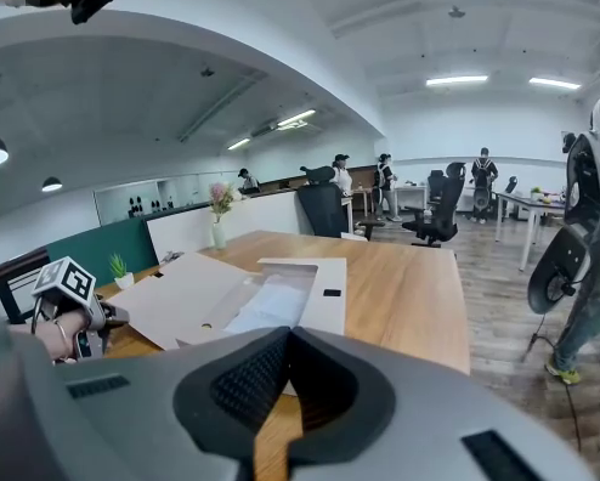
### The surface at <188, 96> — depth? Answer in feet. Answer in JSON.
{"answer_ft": 10.0}

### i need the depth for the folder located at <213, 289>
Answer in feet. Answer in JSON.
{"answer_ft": 1.5}

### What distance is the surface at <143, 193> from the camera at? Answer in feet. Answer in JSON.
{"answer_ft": 16.2}

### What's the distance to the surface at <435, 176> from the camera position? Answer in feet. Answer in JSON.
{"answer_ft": 12.7}

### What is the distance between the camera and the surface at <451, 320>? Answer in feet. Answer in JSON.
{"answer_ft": 0.9}

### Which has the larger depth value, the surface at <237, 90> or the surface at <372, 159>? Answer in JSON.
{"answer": "surface at <372, 159>"}

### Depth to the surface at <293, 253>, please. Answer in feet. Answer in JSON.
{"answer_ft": 2.3}

